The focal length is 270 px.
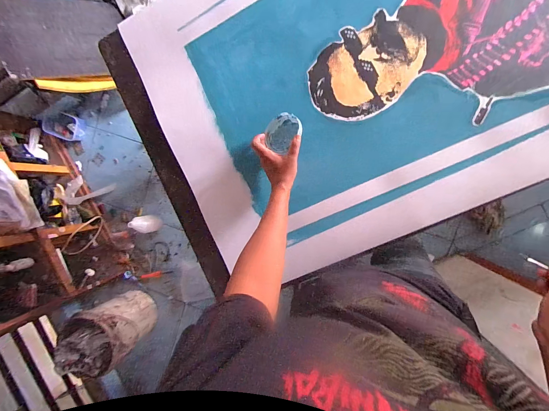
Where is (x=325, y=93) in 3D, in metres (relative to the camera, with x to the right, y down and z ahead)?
(0.117, -0.260, 0.625)

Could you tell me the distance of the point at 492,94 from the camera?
0.57m

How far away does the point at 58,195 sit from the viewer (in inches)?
55.55

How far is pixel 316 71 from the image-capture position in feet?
2.05

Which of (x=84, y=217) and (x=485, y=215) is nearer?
(x=485, y=215)

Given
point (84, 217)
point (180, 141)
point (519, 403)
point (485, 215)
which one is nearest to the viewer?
point (519, 403)

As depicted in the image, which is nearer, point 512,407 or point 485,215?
point 512,407

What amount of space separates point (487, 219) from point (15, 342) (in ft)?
7.98

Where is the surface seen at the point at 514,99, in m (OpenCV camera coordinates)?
(0.505, -0.223, 0.568)

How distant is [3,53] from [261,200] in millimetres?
1237

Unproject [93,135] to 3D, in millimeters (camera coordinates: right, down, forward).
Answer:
(-989, -384, 1476)

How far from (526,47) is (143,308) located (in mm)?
1746

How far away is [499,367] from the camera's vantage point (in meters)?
0.25

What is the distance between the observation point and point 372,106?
0.61m

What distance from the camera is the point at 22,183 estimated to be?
112.9 centimetres

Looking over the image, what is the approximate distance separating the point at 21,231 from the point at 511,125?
5.569 ft

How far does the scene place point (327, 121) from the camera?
0.63m

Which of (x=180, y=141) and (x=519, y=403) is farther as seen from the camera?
(x=180, y=141)

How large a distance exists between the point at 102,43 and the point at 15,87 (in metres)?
1.34

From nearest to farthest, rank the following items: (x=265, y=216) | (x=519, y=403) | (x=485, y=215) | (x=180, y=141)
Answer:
(x=519, y=403) → (x=265, y=216) → (x=180, y=141) → (x=485, y=215)

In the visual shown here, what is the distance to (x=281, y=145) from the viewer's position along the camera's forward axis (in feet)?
2.01

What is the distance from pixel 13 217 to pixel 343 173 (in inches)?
56.18

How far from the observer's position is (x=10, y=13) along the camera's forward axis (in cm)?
107.8
